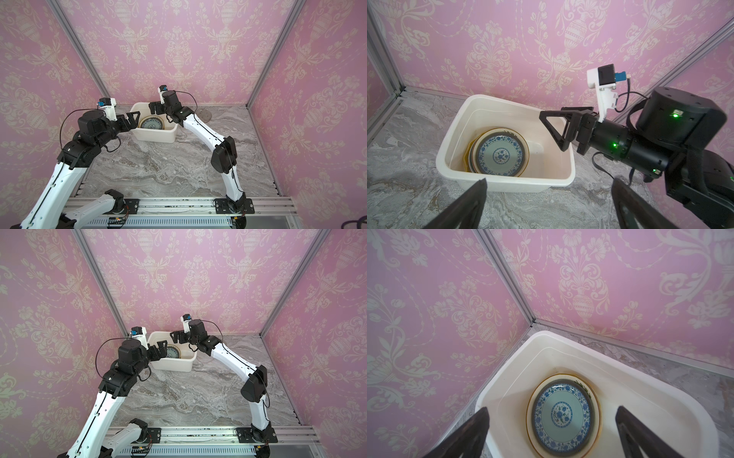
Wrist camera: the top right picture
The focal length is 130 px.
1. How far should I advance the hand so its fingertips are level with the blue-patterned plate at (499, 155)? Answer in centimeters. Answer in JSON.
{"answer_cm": 26.7}
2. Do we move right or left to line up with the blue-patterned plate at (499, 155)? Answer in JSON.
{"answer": "left"}
